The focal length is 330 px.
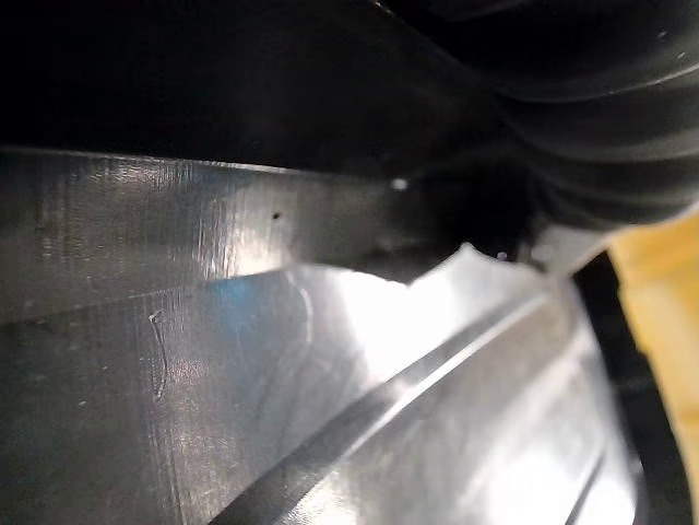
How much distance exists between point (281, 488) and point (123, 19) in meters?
0.099

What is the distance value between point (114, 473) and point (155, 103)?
7.1 centimetres

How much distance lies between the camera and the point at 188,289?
0.074 m

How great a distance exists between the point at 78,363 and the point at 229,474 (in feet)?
0.129

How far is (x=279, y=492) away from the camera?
79 mm

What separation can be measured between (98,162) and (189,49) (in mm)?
27

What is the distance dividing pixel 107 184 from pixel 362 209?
0.065 meters

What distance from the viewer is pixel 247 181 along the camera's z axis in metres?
0.082

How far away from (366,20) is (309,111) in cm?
2.3

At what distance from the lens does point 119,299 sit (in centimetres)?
6.6

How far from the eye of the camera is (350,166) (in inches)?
3.90

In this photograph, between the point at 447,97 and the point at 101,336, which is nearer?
the point at 101,336

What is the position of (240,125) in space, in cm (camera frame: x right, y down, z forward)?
(-2.7, -3.4, 7.5)

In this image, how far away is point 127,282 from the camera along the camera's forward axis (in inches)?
2.60

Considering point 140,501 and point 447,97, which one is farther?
point 447,97

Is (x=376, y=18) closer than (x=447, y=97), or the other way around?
(x=376, y=18)

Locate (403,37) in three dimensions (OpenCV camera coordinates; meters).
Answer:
(0.009, -0.049, 0.069)

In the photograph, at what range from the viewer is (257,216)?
84 millimetres

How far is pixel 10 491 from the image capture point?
0.174 ft

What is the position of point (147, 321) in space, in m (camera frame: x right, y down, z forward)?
(-0.044, 0.010, 0.069)

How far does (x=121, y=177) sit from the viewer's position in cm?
6.5
